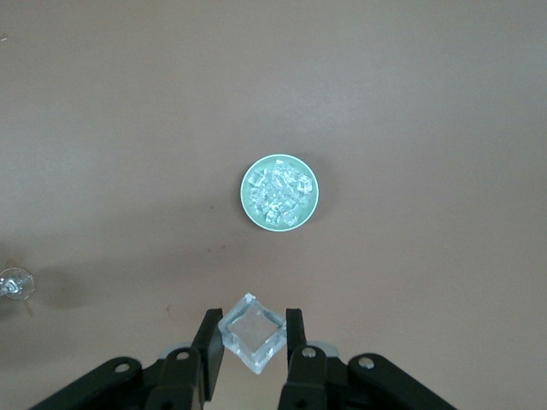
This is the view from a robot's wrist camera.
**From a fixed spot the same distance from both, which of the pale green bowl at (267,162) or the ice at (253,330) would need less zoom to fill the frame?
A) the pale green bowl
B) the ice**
A

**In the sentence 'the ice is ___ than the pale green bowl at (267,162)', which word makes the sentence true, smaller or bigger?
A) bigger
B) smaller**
B

